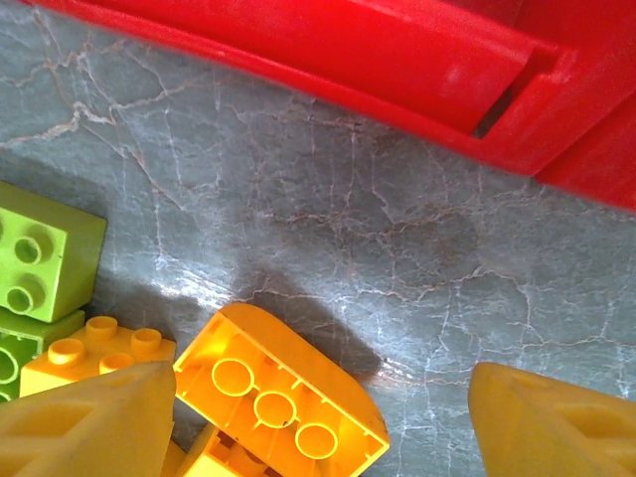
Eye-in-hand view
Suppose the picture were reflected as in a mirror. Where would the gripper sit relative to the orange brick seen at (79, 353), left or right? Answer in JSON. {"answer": "left"}
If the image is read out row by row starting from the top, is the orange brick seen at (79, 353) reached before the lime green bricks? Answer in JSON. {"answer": "no"}
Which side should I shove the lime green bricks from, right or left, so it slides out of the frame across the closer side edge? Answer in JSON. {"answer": "right"}
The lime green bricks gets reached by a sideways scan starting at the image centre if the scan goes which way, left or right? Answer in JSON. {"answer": "left"}
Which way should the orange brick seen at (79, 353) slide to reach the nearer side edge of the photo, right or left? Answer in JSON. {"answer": "left"}
